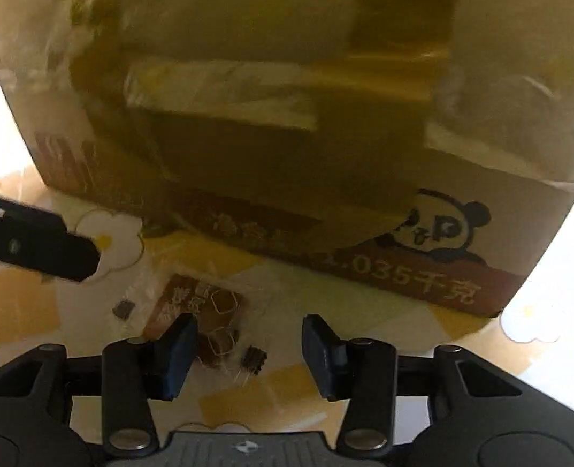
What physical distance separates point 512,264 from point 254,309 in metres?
0.117

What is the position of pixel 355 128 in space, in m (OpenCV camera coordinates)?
(0.023, -0.034, 0.125)

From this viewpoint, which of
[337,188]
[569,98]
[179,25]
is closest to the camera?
[569,98]

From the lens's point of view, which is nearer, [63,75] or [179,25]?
[179,25]

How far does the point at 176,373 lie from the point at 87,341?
0.101 metres

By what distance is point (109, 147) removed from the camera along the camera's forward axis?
0.591ft

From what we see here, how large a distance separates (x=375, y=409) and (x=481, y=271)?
0.111 m

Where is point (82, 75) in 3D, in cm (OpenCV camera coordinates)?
(-8.9, -7.0, 14.9)

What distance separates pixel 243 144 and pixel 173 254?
8.7cm

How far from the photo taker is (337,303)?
0.186m

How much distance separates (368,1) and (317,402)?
14.5cm

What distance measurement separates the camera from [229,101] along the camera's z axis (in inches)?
5.27

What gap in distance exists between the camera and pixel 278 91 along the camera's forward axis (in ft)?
0.410

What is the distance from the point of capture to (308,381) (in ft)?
0.527

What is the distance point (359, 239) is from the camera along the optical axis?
16.8 cm

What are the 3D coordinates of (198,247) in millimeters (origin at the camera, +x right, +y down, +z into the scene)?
(-47, 7, 210)

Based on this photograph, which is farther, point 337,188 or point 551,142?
point 337,188

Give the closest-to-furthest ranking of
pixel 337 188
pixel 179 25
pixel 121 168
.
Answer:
pixel 179 25 → pixel 337 188 → pixel 121 168

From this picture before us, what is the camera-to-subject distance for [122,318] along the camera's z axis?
0.592 ft

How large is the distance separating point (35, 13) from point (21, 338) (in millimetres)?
163

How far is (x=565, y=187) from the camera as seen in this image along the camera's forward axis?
0.111 metres

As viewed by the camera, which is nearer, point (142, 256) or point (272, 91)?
point (272, 91)

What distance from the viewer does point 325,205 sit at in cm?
15.9
